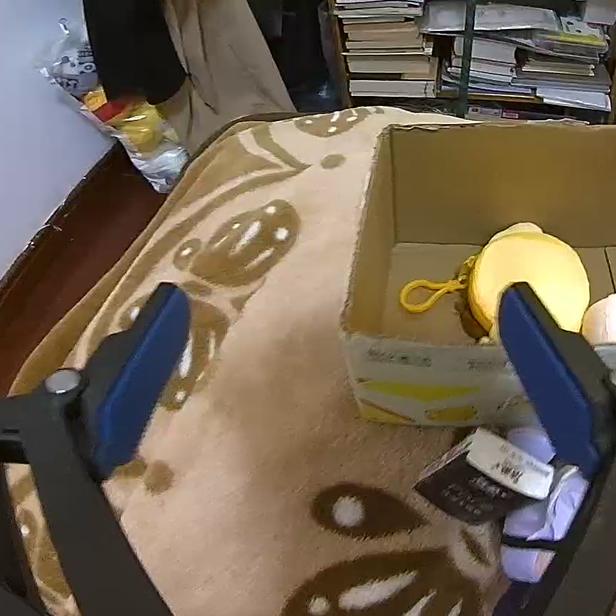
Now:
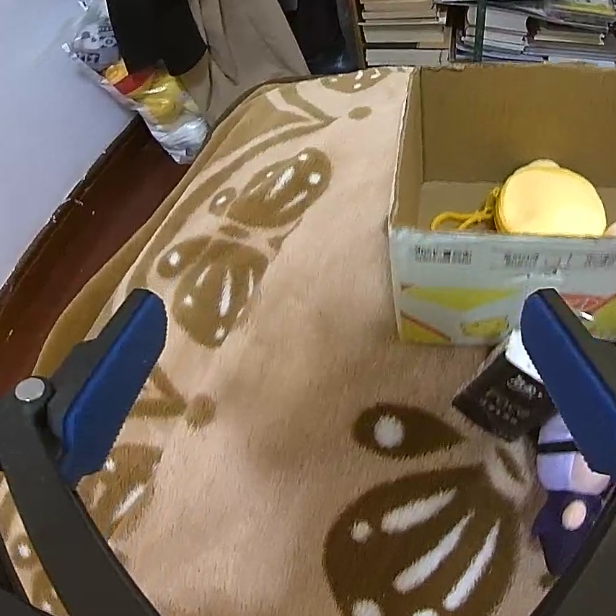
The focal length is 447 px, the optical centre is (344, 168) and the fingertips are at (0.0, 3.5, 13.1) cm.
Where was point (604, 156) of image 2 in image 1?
[591, 217]
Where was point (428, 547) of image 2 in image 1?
out of view
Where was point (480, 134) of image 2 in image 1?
[456, 193]
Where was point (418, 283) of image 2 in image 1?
[376, 378]
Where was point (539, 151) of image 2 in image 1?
[520, 212]
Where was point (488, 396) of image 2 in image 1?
[451, 489]
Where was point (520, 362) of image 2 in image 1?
[482, 465]
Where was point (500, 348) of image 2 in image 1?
[462, 447]
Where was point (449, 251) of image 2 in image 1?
[407, 356]
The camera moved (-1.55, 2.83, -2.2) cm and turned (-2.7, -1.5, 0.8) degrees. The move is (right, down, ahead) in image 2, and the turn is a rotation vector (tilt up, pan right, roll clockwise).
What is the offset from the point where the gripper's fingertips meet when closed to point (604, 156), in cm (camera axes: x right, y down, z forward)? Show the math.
In image 1: (591, 217)
Lens distortion: too large to triangulate
Estimated depth ≈ 29.7 cm
Right of the camera ≈ 19.7 cm
Down from the camera ≈ -0.9 cm
From the fingertips = (right, down, depth) − fingertips = (19.7, -0.9, 29.7) − (0.0, 3.5, 13.1) = (19.7, -4.4, 16.6) cm
Between the fingers? no
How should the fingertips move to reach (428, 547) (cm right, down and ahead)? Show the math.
In image 1: out of view, so can't triangulate
Estimated depth ≈ 16.9 cm
Right of the camera ≈ 4.4 cm
Down from the camera ≈ 20.1 cm
From the fingertips = (right, down, depth) − fingertips = (4.4, 20.1, 16.9) − (0.0, 3.5, 13.1) = (4.4, 16.6, 3.8) cm
Between the fingers? no
